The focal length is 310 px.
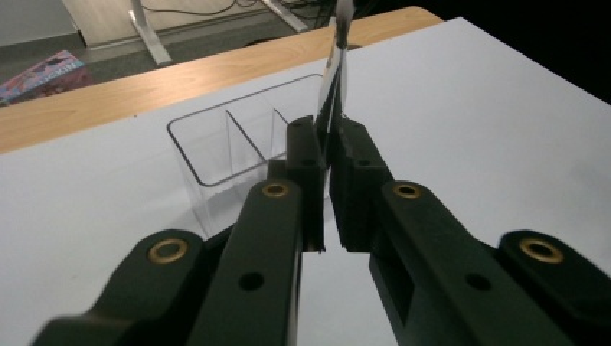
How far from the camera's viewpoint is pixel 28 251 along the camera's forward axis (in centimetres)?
23.8

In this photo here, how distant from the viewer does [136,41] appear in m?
1.492

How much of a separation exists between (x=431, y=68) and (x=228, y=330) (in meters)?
0.508

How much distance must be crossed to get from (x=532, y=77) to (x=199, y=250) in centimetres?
60.2

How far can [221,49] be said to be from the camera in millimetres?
1546

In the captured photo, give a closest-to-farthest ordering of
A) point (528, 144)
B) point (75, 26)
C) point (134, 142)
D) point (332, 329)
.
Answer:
point (332, 329) < point (134, 142) < point (528, 144) < point (75, 26)

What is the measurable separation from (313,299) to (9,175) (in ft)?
0.941

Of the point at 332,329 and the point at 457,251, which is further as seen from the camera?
the point at 332,329

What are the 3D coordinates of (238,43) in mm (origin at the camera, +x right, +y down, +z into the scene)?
(-344, -663, 1599)

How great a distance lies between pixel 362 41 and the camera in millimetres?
529

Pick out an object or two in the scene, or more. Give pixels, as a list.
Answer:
- thin dark strip [335,80]
- clear divided box [216,136]

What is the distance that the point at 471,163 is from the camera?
358 millimetres

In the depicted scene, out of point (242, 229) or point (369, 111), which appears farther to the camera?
point (369, 111)

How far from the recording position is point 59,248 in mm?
243

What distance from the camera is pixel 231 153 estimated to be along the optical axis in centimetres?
26.1

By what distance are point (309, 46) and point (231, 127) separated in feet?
1.054

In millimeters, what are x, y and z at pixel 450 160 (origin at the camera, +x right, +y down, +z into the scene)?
(166, -14, 357)

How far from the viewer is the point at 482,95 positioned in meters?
0.445
